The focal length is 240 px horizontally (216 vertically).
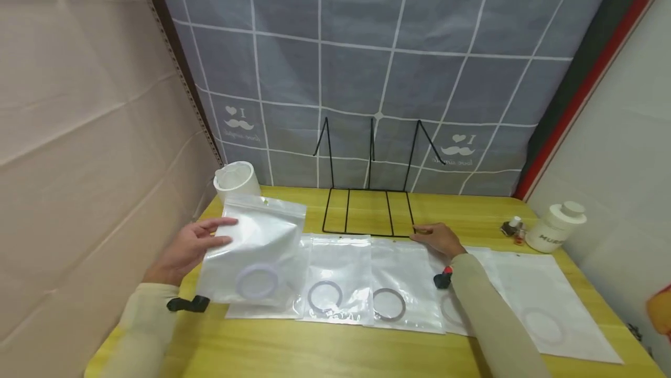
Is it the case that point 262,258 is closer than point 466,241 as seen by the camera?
Yes

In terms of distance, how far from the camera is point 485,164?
70.2 cm

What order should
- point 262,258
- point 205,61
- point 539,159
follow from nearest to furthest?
point 262,258
point 205,61
point 539,159

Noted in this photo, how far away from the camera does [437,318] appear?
486mm

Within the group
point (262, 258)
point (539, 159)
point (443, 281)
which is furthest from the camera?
point (539, 159)

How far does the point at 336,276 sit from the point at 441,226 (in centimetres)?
28.7

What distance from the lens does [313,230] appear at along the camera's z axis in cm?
67.8

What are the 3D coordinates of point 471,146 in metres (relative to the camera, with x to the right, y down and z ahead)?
(0.364, -0.124, 0.658)

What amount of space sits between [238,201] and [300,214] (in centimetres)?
12.0

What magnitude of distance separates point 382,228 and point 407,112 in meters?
0.344

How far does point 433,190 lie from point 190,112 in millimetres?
836

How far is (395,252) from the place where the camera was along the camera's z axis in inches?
24.01

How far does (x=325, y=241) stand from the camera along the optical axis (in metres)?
0.641

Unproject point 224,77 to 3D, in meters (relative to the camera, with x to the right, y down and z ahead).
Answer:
(-0.284, -0.313, 0.622)

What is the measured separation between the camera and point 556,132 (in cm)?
64.8

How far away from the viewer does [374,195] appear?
80.2 cm

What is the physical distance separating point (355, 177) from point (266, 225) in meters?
0.397

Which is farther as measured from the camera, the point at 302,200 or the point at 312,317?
the point at 302,200

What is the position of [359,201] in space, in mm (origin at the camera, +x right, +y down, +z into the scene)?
(74, 47, 777)

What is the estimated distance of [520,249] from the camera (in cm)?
60.7

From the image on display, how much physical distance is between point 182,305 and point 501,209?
0.835 meters

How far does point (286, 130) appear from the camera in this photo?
700 millimetres
